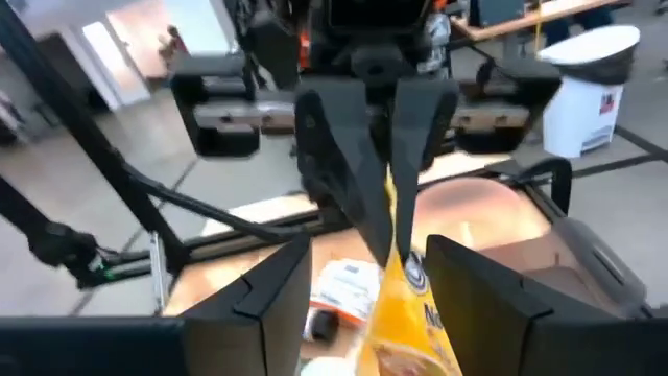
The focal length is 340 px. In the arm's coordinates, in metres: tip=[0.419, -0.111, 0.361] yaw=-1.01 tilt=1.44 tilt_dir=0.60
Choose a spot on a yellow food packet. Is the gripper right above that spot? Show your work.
Yellow food packet: pixel (407, 348)
Where the gripper would land: (377, 278)
Offset right in the picture ≈ 0.005 m
Offset up in the picture ≈ -0.017 m
Picture right, in the arm's axes = (cos(yaw), sin(yaw)) = (cos(-1.01), sin(-1.01)) = (0.532, -0.847)
Picture up, in the arm's axes = (-sin(yaw), cos(yaw)) = (0.847, 0.532)
Move = offset right × picture right + offset up × picture up = 0.005 × (0.532, -0.847) + (-0.017) × (0.847, 0.532) = (-0.012, -0.013) m
New position = tip + move = (0.419, -0.111) + (-0.012, -0.013) = (0.407, -0.124) m
Distance to move = √((-0.012)² + (-0.013)²) = 0.018 m
Lined up (within 0.02 m)? 0.018 < 0.02, so yes
